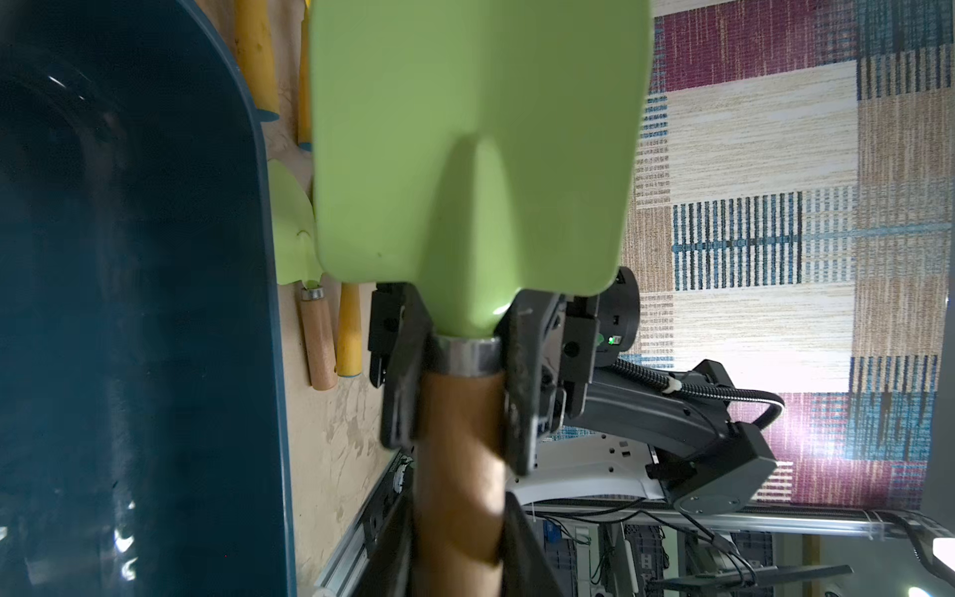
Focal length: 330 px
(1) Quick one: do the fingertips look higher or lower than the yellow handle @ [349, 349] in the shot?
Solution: Lower.
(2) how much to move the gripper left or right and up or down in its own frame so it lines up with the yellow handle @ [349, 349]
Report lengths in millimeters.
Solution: Left: 105 mm / down: 98 mm.
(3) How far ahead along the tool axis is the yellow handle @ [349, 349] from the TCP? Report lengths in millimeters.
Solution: 191 mm.
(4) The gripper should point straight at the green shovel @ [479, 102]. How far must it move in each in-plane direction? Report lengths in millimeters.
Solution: Right: 3 mm / up: 89 mm.
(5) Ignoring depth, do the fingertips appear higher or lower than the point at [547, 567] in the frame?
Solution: Higher.
